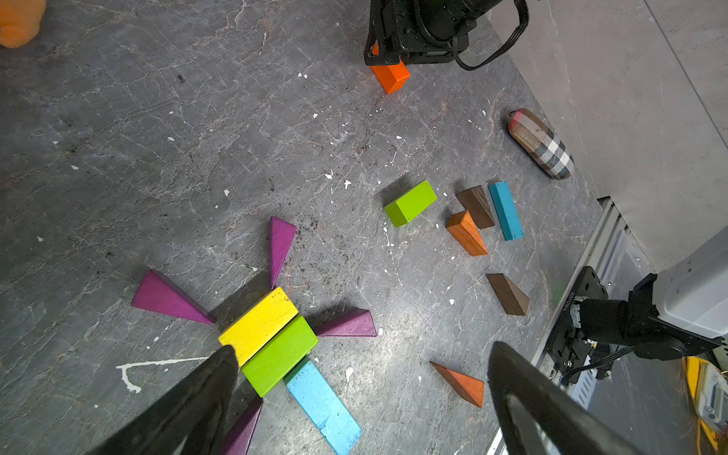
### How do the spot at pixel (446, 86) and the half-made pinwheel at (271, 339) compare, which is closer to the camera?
The half-made pinwheel at (271, 339) is the nearer one.

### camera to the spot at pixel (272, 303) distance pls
Approximately 223 mm.

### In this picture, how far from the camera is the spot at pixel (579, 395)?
Roughly 398 mm from the viewpoint.

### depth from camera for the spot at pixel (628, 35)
It's roughly 447 mm from the lens.

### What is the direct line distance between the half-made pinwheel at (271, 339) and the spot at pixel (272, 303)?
I get 29 mm.

